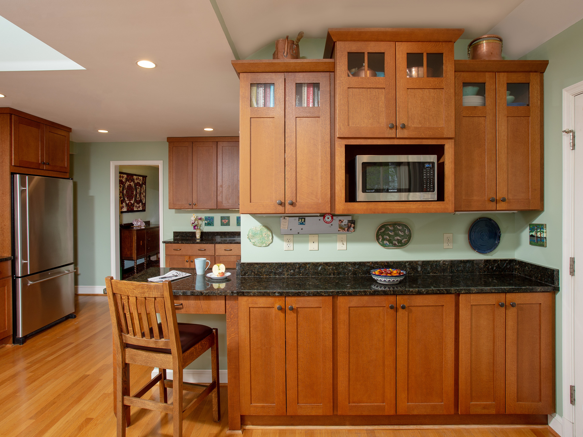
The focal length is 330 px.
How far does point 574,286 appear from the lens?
1.92 m

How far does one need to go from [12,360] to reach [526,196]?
14.4 feet

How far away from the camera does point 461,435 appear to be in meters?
1.99

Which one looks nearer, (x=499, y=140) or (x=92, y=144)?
(x=499, y=140)

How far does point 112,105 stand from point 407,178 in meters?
2.83

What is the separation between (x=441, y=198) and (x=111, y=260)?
15.6ft

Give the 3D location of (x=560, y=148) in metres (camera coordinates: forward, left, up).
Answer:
(2.00, -1.61, 0.42)

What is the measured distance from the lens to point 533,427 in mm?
2063

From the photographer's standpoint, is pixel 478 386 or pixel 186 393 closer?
pixel 478 386

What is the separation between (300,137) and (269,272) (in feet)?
3.13

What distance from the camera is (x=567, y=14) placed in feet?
5.94

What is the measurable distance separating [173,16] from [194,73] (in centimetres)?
77

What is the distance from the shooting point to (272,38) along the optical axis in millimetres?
2215

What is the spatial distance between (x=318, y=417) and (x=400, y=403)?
510mm

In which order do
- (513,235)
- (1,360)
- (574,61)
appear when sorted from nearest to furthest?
(574,61), (513,235), (1,360)

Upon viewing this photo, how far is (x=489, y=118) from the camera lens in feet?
6.95

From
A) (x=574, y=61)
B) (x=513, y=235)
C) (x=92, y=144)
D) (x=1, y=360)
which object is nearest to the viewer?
(x=574, y=61)

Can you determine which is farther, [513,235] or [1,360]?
[1,360]

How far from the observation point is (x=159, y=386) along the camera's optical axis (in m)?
2.47

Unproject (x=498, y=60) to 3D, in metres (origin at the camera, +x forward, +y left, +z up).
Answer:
(2.07, -1.28, 0.98)

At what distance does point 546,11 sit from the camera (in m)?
1.84

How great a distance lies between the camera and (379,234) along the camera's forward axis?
7.80 ft

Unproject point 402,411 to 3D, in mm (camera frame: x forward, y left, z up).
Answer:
(1996, -665, -1150)
